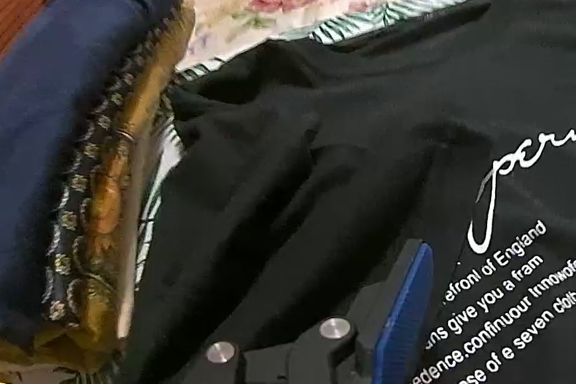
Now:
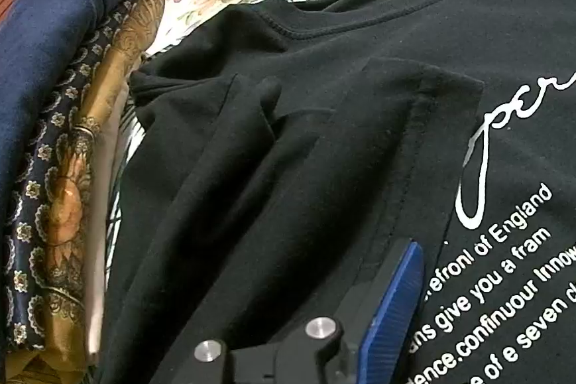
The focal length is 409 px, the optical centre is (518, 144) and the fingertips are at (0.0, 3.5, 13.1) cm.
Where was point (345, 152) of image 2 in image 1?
[377, 184]
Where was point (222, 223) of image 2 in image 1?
[267, 233]
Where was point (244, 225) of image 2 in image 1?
[284, 237]
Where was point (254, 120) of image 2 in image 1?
[298, 149]
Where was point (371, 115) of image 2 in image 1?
[401, 155]
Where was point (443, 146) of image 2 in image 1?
[459, 186]
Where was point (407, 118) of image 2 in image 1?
[431, 160]
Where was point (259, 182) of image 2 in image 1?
[299, 201]
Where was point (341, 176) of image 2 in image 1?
[370, 204]
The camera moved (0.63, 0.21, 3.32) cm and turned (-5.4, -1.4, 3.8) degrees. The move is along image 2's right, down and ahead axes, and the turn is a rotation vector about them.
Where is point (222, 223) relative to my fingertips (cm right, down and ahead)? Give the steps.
Match in image 1: (267, 233)
Lens distortion: too large to triangulate
Depth by eye ≈ 11.6 cm
Right of the camera ≈ -10.6 cm
Down from the camera ≈ 2.8 cm
From the fingertips = (right, down, depth) - fingertips = (-10.6, 2.8, 11.6) - (0.0, 3.5, 13.1) = (-10.6, -0.7, -1.5) cm
Between the fingers? no
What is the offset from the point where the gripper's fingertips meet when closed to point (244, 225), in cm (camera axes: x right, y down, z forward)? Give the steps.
Match in image 1: (284, 237)
Lens distortion: too large to triangulate
Depth by eye ≈ 12.2 cm
Right of the camera ≈ -10.0 cm
Down from the camera ≈ 3.0 cm
From the fingertips = (right, down, depth) - fingertips = (-10.0, 3.0, 12.2) - (0.0, 3.5, 13.1) = (-10.0, -0.5, -0.9) cm
Between the fingers? no
